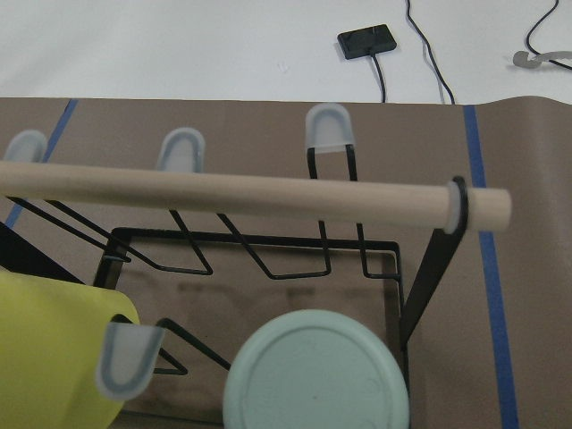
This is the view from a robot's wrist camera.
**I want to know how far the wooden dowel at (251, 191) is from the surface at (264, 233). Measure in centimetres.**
20 cm

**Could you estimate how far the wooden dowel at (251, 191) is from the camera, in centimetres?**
14 cm

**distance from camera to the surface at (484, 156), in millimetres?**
353 mm

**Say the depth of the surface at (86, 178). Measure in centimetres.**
15 cm

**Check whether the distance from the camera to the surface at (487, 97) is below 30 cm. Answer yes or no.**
no

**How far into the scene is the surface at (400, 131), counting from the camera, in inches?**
15 in

